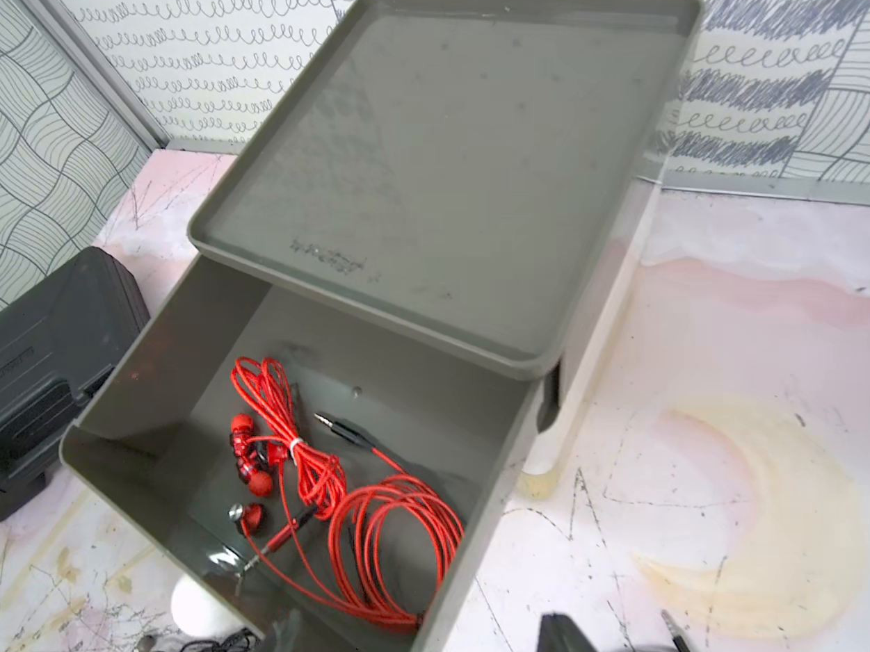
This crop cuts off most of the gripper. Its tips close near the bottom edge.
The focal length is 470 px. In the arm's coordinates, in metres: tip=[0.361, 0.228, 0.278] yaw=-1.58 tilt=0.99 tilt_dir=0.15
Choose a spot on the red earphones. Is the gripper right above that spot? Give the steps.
Red earphones: at (333, 487)
Where the gripper would land: (506, 651)
Gap right in the image ≈ -0.066 m
Gap up in the image ≈ 0.062 m
Image right, in the arm's axes = (cos(yaw), sin(yaw)) = (cos(-1.58), sin(-1.58)) = (-0.009, -1.000)
Image up, in the arm's axes = (-sin(yaw), cos(yaw)) = (1.000, -0.009)
Move = gap right · image right + gap up · image up = -0.066 · (-0.009, -1.000) + 0.062 · (1.000, -0.009) = (0.063, 0.065) m
Target = tip + move = (0.361, 0.228) + (0.063, 0.065) = (0.424, 0.293) m
Distance to move = √(0.063² + 0.065²) = 0.091 m
Lined up (within 0.02 m)? 0.091 ≥ 0.02, so no
